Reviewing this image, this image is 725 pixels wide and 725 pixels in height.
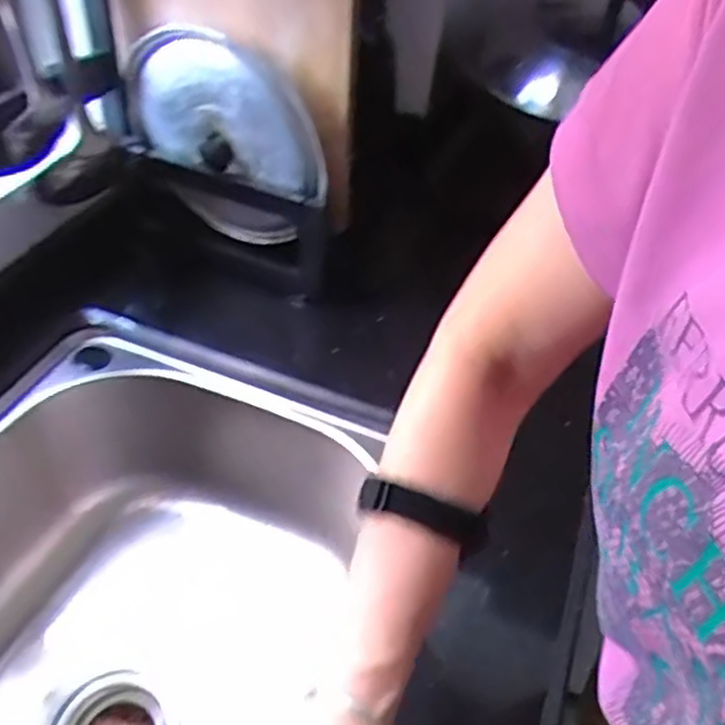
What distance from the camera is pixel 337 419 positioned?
0.680 m

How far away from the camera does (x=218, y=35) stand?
643 millimetres

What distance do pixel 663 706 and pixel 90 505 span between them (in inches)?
23.92

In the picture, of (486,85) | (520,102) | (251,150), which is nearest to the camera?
(251,150)

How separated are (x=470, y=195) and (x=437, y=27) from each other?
0.254m

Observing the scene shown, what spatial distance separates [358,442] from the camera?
26.24 inches

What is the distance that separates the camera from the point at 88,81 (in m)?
0.723

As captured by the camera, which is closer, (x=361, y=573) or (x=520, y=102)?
(x=361, y=573)

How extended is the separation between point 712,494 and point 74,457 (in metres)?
0.660

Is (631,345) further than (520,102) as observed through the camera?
No

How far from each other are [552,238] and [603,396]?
0.289 feet

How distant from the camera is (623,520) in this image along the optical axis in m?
0.286

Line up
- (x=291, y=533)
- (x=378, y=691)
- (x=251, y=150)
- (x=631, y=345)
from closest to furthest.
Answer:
(x=631, y=345) → (x=378, y=691) → (x=251, y=150) → (x=291, y=533)

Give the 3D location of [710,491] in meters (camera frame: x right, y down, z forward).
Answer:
(0.112, 0.042, 0.233)

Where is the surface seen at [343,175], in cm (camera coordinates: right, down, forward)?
(-1.8, -18.1, 70.3)

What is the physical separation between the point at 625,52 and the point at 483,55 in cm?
73.1

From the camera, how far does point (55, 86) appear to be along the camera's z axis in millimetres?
622

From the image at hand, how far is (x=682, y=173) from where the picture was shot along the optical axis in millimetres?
265

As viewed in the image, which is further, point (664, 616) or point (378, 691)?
point (378, 691)

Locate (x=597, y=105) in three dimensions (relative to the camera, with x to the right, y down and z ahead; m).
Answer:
(0.098, -0.108, 0.303)

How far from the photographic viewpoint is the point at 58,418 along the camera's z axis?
70.9cm

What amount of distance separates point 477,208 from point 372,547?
0.808 m

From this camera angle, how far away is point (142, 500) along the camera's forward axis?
79.5 cm
